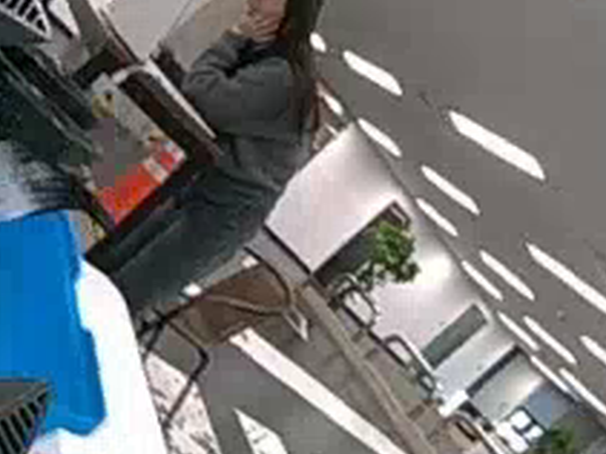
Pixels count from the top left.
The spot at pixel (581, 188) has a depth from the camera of 502.6 centimetres.
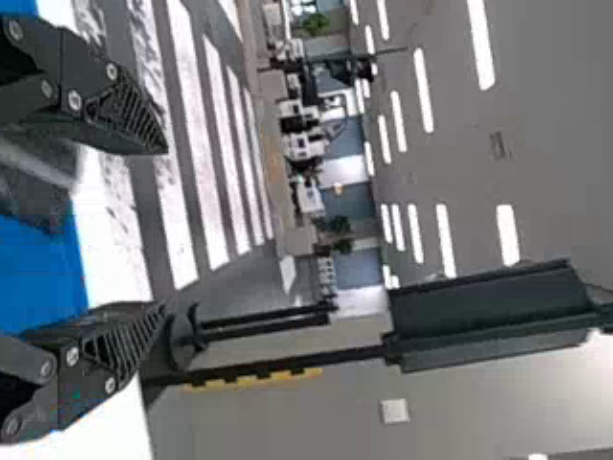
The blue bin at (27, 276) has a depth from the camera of 27.2 centimetres.
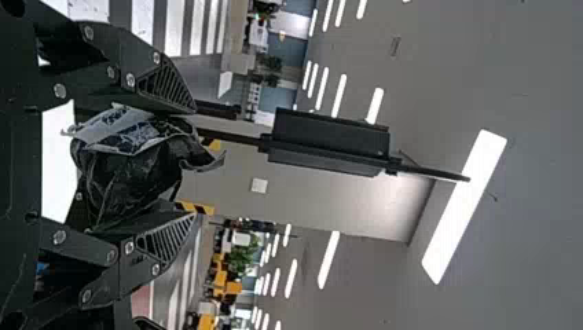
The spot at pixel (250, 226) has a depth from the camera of 868.3 centimetres.
